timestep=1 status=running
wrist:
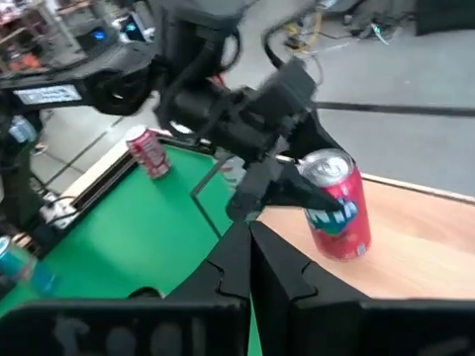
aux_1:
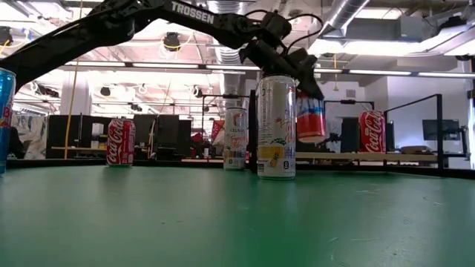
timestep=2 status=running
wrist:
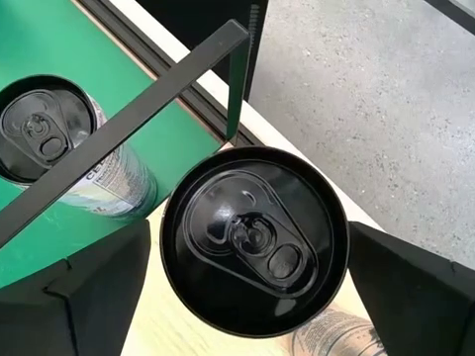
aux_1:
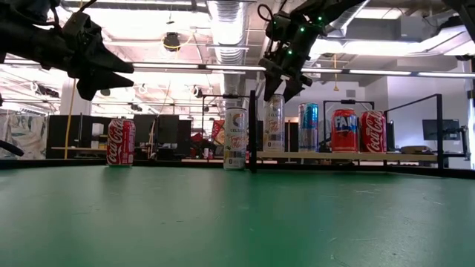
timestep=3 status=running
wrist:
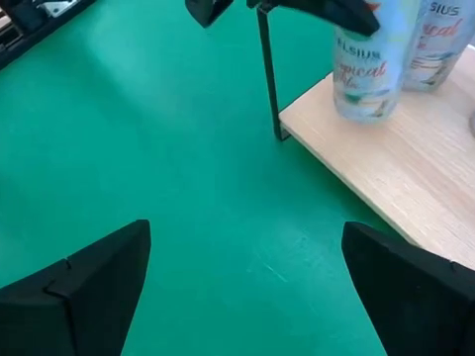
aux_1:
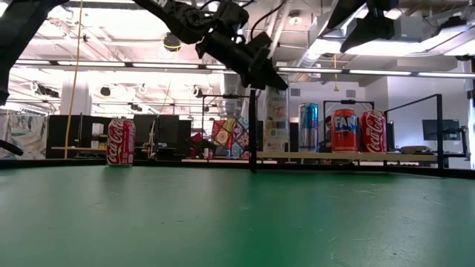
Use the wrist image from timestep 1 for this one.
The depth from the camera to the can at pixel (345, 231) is 35.3 centimeters.
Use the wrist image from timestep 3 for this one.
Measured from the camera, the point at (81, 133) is 46.5 centimeters away.
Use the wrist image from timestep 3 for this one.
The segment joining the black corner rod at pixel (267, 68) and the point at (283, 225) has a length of 16.7 centimeters.
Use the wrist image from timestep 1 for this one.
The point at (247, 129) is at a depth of 32.0 centimeters.
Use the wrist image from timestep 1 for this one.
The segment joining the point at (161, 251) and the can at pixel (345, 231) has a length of 37.1 centimeters.
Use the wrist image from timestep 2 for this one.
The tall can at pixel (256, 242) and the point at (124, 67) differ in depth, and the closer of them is the tall can at pixel (256, 242).
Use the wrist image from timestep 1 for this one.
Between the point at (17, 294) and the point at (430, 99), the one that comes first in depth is the point at (17, 294).
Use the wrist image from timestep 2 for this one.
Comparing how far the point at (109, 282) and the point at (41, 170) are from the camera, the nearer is the point at (109, 282).
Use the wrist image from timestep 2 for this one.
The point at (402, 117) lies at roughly 125.9 centimeters from the camera.
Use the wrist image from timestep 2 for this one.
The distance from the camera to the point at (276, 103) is 125.6 centimeters.
